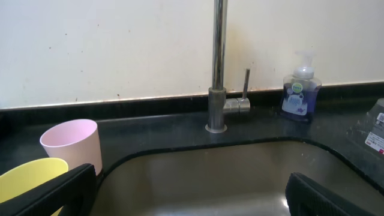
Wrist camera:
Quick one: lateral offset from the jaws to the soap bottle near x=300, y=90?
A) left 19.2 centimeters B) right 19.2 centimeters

B) right 19.2 centimeters

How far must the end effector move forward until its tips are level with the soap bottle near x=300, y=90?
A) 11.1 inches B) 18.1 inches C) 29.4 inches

A) 11.1 inches

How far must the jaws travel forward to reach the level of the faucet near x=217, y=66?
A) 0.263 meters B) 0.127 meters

A) 0.263 meters

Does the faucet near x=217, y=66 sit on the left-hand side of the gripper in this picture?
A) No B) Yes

A) No

